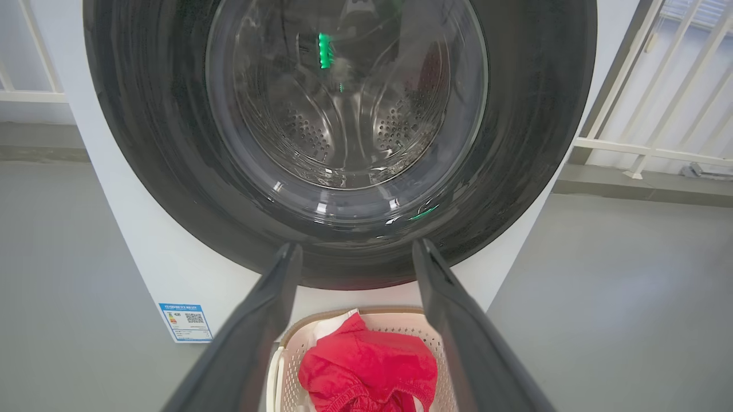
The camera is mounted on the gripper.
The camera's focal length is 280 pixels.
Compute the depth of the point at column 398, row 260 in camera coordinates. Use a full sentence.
Seen from the camera, the point at column 398, row 260 lies at a depth of 36.9 centimeters.
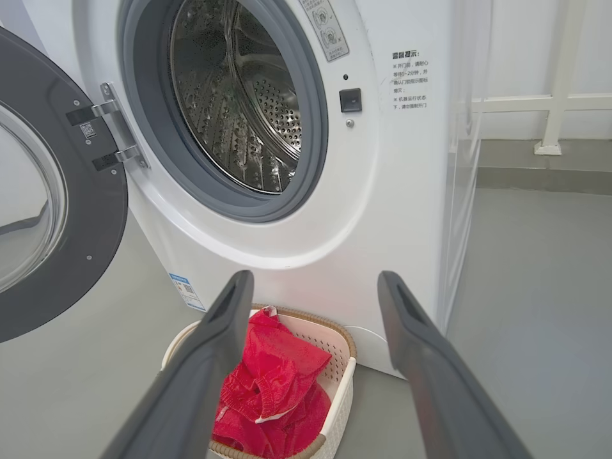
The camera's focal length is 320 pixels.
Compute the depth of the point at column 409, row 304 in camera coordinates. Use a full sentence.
Seen from the camera, the point at column 409, row 304 lies at a depth of 8.1 centimeters.
